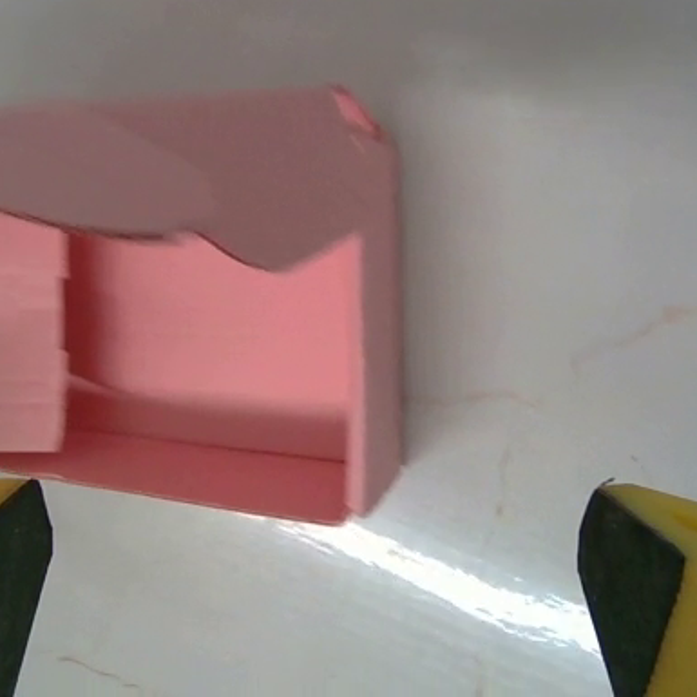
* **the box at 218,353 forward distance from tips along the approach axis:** 14.4 cm
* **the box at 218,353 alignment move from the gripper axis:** 3.4 cm left, 7.2 cm down
